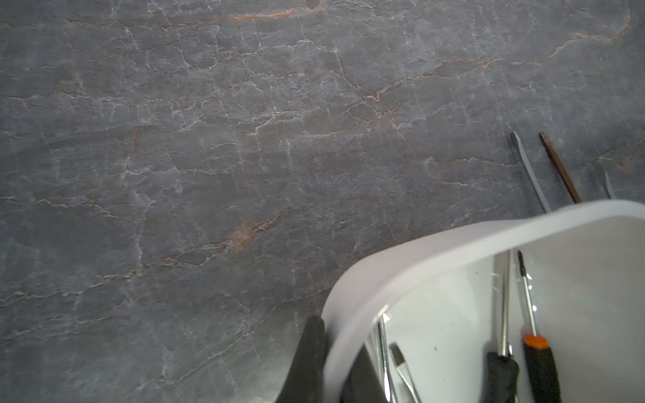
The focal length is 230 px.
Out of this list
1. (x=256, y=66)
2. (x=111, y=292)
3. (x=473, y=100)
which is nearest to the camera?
(x=111, y=292)

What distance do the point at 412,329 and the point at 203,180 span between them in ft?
0.547

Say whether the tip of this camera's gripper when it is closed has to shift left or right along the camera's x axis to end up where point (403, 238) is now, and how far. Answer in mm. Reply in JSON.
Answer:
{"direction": "right", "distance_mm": 62}

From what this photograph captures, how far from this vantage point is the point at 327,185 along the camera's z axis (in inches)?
6.78

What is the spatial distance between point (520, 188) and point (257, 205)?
0.747 ft

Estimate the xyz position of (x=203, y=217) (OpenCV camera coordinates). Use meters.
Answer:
(-0.081, 0.012, 0.153)

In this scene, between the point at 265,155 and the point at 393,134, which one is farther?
the point at 393,134

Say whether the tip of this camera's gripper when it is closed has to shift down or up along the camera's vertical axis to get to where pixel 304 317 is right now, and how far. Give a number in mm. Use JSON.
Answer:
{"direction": "down", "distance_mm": 24}

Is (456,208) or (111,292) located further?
(456,208)

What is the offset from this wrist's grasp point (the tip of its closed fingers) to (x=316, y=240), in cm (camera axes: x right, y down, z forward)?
(-0.5, -2.2, 6.8)

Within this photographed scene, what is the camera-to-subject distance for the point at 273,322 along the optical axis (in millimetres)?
148

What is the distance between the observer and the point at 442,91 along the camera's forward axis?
0.686 ft

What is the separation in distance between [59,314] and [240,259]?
10.1cm

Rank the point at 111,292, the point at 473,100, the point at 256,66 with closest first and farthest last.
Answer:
the point at 111,292
the point at 256,66
the point at 473,100

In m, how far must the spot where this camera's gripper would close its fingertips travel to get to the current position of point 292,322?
0.064

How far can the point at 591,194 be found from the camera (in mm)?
216

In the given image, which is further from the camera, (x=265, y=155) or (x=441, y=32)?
(x=441, y=32)

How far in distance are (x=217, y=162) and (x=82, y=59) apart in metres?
0.116

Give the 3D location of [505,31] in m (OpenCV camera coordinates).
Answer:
(0.194, -0.167, 0.240)

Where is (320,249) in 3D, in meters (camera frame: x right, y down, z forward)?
(-0.002, 0.034, 0.162)

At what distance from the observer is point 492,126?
21.1 cm

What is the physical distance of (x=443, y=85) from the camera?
8.29 inches

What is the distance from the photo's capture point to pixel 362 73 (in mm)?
198

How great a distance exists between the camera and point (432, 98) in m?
0.205

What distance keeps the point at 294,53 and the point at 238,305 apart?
18.7 cm

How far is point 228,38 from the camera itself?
7.16 inches

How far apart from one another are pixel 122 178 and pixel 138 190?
0.043ft
